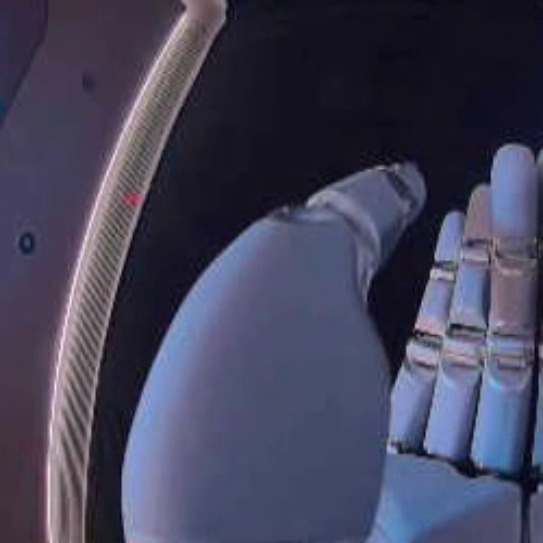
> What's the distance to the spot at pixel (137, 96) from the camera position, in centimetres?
142.1cm
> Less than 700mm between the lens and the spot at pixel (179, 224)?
No
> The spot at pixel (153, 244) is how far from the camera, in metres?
1.328m
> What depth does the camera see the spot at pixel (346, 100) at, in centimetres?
86.8cm
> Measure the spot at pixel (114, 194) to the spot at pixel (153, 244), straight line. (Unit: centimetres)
31.3cm
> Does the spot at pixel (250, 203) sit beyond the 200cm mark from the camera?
No
